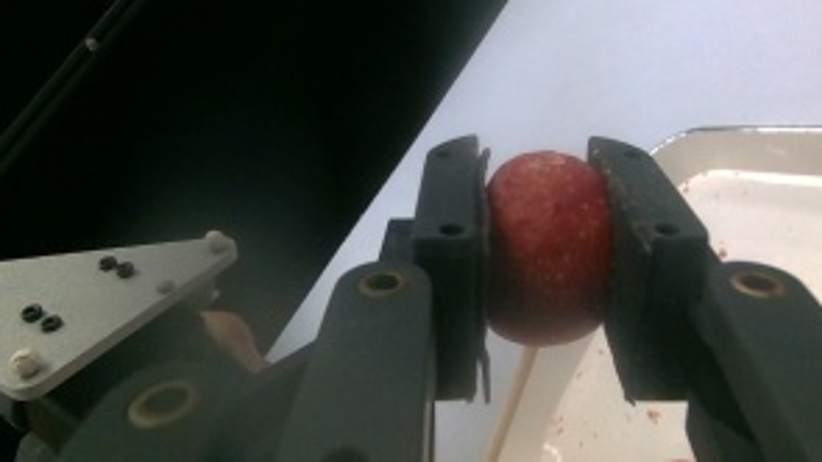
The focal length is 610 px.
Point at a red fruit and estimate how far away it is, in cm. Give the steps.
Pixel: (547, 187)
Edge pixels: (548, 151), (548, 343)
Apparent size = 343 − 151 = 192 px
Physical size ≈ 2.9 cm
Depth = focal length × physical size ÷ apparent size = 610 × 2.9 ÷ 192 = 9.2 cm
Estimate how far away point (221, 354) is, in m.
0.201
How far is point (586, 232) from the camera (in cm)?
8.8
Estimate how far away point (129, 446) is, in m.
0.051
